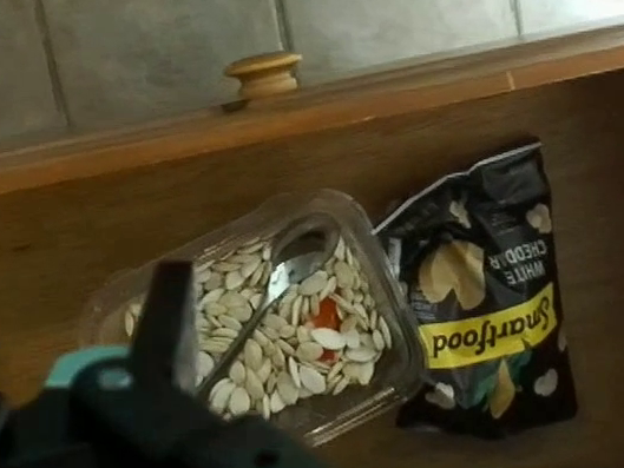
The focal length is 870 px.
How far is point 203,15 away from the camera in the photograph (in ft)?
3.600

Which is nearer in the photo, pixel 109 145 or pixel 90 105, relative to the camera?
pixel 109 145

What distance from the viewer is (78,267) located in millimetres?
539

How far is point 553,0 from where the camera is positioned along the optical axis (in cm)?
112.2

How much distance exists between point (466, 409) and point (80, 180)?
0.887 feet

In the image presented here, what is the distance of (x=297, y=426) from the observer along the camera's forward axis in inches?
20.25

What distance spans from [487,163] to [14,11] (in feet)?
2.599

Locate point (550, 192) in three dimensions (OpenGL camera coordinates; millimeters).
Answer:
(148, 26, -548)

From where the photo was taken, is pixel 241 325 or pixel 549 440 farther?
pixel 549 440

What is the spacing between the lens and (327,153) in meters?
0.530

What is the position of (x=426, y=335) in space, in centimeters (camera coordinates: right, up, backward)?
(6.6, -5.9, -51.6)

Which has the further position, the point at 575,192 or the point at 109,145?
the point at 575,192

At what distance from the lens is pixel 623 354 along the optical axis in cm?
57.2

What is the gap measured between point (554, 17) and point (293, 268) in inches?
30.16

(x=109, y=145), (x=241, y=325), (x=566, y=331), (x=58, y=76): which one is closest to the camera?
(x=109, y=145)

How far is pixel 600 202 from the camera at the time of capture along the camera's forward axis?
55.6 centimetres

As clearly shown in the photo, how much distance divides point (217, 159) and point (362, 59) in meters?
0.632

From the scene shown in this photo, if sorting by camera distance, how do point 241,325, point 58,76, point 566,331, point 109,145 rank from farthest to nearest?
1. point 58,76
2. point 566,331
3. point 241,325
4. point 109,145

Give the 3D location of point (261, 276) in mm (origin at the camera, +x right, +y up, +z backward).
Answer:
(-30, -24, -503)

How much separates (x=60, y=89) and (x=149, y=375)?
42.00 inches

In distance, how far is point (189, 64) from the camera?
3.642 ft

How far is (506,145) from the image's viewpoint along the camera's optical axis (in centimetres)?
54.4

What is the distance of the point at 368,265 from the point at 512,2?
0.723 meters
